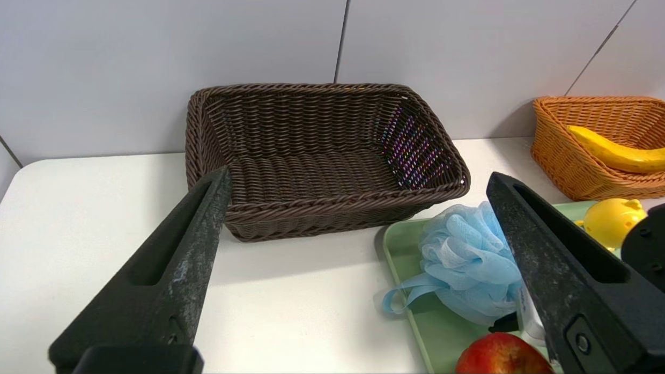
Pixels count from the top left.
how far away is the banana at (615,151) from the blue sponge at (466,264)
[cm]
43.2 centimetres

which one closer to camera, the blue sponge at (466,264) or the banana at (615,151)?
The blue sponge

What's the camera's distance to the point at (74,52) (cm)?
35.7 centimetres

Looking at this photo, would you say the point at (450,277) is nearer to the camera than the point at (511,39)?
Yes

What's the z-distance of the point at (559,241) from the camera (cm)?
8.8 centimetres

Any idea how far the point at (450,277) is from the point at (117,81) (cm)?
41.4 centimetres

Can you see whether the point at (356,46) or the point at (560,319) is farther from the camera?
The point at (356,46)

